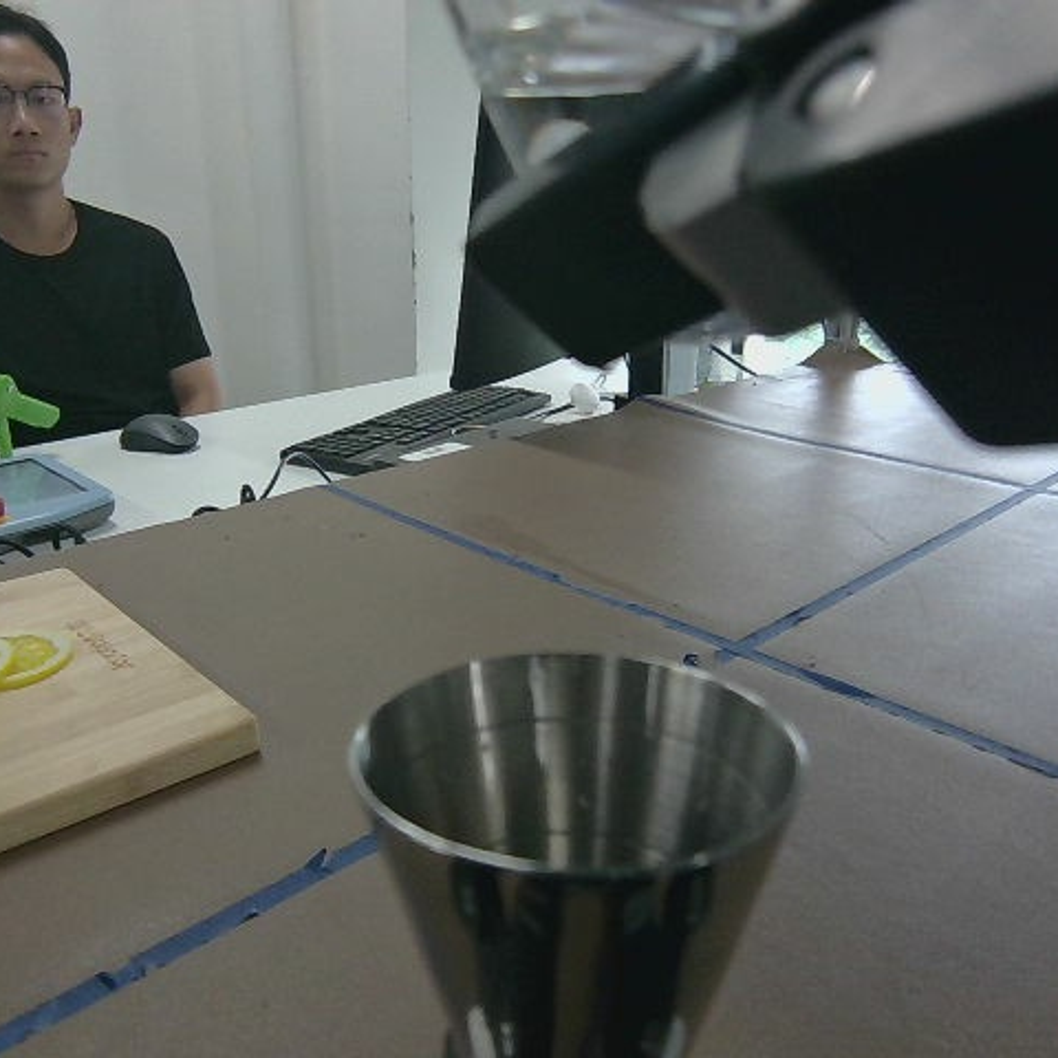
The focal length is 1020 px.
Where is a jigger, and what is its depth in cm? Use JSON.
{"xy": [583, 810], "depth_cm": 16.5}
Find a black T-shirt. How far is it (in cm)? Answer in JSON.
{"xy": [89, 325], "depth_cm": 163.1}
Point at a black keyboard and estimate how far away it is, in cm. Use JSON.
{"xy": [366, 446], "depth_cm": 124.8}
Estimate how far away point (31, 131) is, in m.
1.502
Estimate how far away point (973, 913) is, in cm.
35.5
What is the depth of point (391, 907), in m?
0.361
